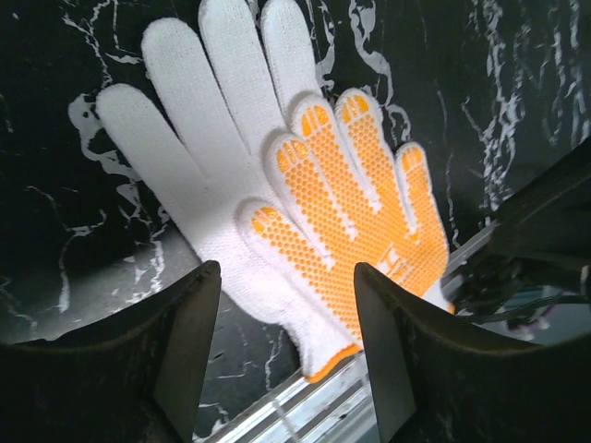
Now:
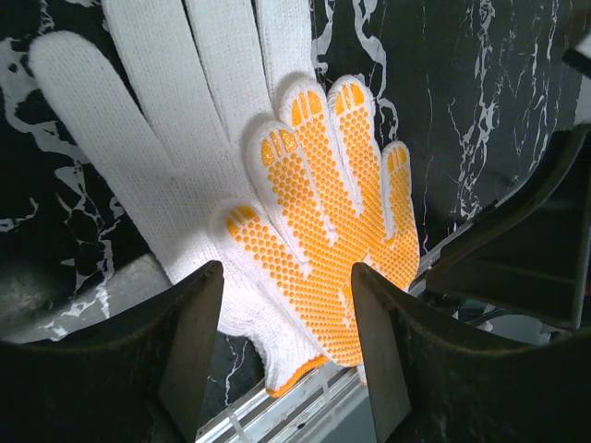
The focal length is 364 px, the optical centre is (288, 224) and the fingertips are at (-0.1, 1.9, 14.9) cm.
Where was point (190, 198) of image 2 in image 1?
[221, 203]
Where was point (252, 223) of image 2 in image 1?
[276, 222]
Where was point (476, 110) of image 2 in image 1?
[494, 105]
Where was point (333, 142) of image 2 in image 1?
[344, 147]
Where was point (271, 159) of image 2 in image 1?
[287, 166]
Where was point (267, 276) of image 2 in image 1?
[292, 268]
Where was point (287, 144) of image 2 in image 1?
[299, 152]
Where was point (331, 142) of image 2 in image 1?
[341, 148]
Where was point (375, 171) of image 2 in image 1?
[388, 170]
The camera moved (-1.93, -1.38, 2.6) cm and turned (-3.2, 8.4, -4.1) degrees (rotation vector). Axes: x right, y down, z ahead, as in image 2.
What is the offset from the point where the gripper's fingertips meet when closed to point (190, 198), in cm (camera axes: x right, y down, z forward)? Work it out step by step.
In image 1: (221, 203)
Lens distortion: small
With the camera's turn undone = (221, 203) rotated by (3.2, -8.4, 4.1) degrees = (166, 174)
Parallax in x = 166 − 190 = -24 px
Pixels from centre = 166 − 288 = -122 px
Depth = (focal length × move right − pixels from centre × move ahead) / parallax = (364 × (-1.93) − (-122) × 2.6) / (-24) = (-702.52 − (-317.2)) / (-24) = -385.32 / (-24) = 16.1 cm
Right of the camera = (x − centre x) × depth / focal length = (190 − 288) × 16.1 / 364 = -4.3 cm
Down from the camera = (y − centre y) × depth / focal length = (198 − 224) × 16.1 / 364 = -1.2 cm
From the fingertips = (right, down, depth) − fingertips = (-4.3, -1.2, 16.1) − (-0.1, 1.9, 14.9) = (-4.2, -3.1, 1.2) cm
Between the fingers? no
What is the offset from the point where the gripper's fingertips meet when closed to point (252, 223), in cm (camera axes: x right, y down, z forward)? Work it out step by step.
In image 1: (276, 222)
Lens distortion: small
With the camera's turn undone = (276, 222) rotated by (3.2, -8.4, 4.1) degrees = (223, 199)
Parallax in x = 223 − 252 = -29 px
Pixels from centre = 223 − 288 = -65 px
Depth = (focal length × move right − pixels from centre × move ahead) / parallax = (364 × (-1.93) − (-65) × 2.6) / (-29) = (-702.52 − (-169)) / (-29) = -533.52 / (-29) = 18.4 cm
Right of the camera = (x − centre x) × depth / focal length = (252 − 288) × 18.4 / 364 = -1.8 cm
Down from the camera = (y − centre y) × depth / focal length = (223 − 224) × 18.4 / 364 = -0.1 cm
From the fingertips = (right, down, depth) − fingertips = (-1.8, -0.1, 18.4) − (-0.1, 1.9, 14.9) = (-1.7, -2.0, 3.5) cm
Between the fingers? no
